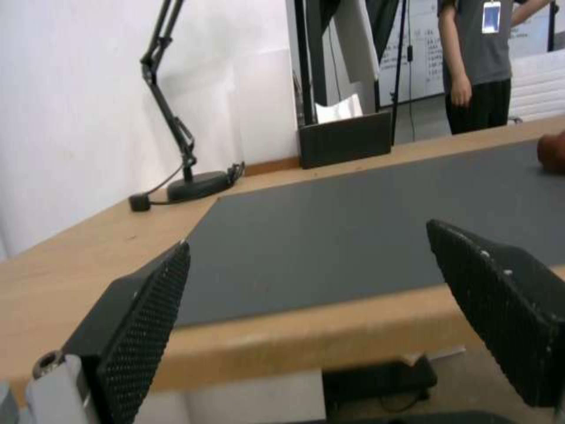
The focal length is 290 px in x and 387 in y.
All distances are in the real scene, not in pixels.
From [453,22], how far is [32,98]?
1.837 m

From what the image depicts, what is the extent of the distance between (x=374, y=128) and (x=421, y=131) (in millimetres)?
2373

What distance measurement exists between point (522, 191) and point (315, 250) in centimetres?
27.1

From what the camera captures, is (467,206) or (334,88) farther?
(334,88)

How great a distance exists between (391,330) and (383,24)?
1.431 metres

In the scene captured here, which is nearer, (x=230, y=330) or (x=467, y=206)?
(x=230, y=330)

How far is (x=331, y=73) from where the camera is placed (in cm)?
269.8

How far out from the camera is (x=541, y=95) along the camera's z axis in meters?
1.867

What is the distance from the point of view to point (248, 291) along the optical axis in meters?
0.238

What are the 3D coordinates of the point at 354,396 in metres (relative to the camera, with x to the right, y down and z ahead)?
(0.282, 0.540, 1.113)

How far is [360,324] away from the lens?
0.182 meters

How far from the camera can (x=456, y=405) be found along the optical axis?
1.054 metres

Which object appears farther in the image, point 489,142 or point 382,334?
point 489,142

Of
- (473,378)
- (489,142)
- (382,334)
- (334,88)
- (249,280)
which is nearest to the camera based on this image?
(382,334)

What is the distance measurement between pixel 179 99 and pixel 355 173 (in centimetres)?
51.2

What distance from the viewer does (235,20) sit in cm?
75.9

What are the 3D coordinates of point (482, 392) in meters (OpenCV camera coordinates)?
(0.767, 0.520, 1.089)

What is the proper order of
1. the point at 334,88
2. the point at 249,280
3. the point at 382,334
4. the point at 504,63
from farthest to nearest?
the point at 334,88, the point at 504,63, the point at 249,280, the point at 382,334

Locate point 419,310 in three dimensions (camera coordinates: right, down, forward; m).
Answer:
(0.088, 0.047, 0.182)

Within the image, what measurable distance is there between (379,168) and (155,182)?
624 mm

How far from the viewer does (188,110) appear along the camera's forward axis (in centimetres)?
80.2

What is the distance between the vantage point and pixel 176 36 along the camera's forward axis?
76.2 cm

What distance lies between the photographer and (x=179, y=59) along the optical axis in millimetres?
773
